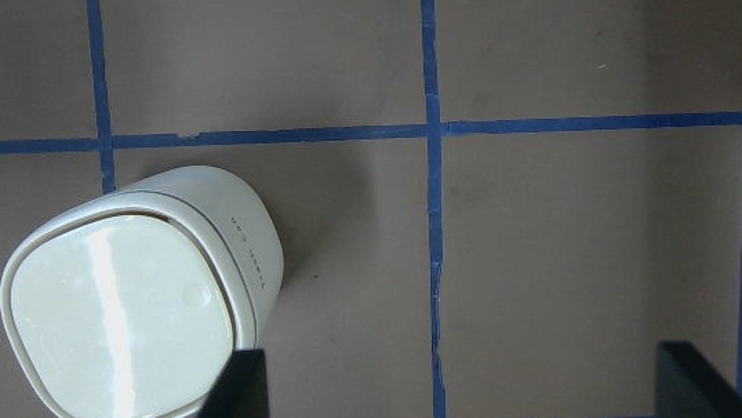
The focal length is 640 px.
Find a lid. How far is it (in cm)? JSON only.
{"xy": [120, 313], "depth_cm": 34.8}
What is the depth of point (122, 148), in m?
0.474
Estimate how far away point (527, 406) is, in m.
0.500
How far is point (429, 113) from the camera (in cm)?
47.2
